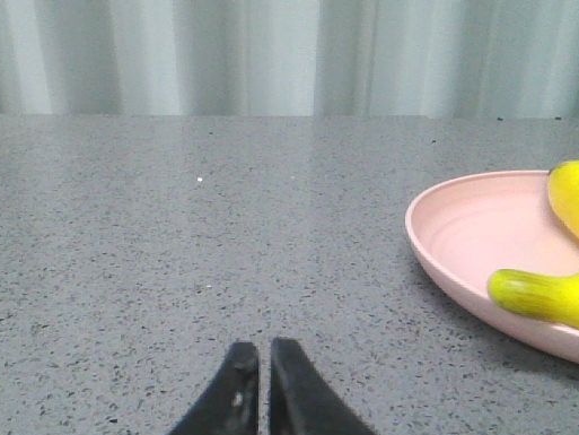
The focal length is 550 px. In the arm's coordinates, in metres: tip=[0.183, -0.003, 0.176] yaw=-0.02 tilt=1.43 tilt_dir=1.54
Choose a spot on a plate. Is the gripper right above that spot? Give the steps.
Plate: at (483, 223)
Going straight down, the gripper lands: below the picture
Gap right in the picture ≈ 0.143 m
Gap up in the picture ≈ 0.224 m
Picture right, in the arm's axes = (cos(yaw), sin(yaw)) = (cos(-0.02), sin(-0.02)) = (1.000, -0.020)
Picture up, in the arm's axes = (-sin(yaw), cos(yaw)) = (0.020, 1.000)
Move = gap right · picture right + gap up · picture up = 0.143 · (1.000, -0.020) + 0.224 · (0.020, 1.000) = (0.147, 0.221) m
Target = tip + move = (0.183, -0.003) + (0.147, 0.221) = (0.330, 0.218) m
Length of the move = √(0.147² + 0.221²) = 0.265 m
Lined up (within 0.02 m)? 0.265 ≥ 0.02, so no
